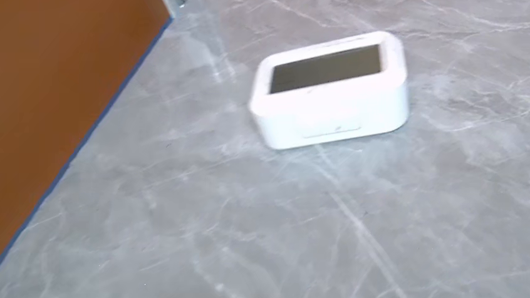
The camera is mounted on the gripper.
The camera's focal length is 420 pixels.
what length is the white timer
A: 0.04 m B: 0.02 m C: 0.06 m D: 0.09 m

D

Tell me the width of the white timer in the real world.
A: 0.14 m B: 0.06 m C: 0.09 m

B

